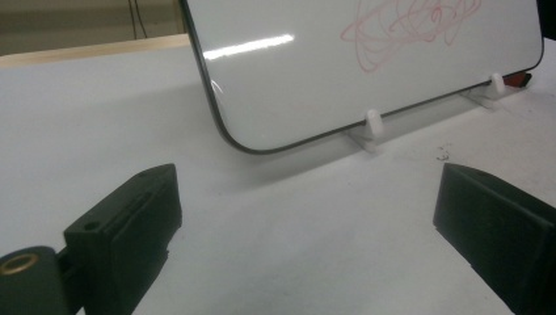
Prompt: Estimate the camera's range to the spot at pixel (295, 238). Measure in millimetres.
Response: 180 millimetres

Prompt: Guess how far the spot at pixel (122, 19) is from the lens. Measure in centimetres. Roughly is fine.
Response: 131 centimetres

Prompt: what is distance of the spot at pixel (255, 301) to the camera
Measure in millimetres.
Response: 152 millimetres

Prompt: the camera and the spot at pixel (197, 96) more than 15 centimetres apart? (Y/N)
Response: Y

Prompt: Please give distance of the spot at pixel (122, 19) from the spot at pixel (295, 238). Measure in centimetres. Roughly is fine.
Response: 151 centimetres

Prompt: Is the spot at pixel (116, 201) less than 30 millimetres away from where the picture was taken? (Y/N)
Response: N

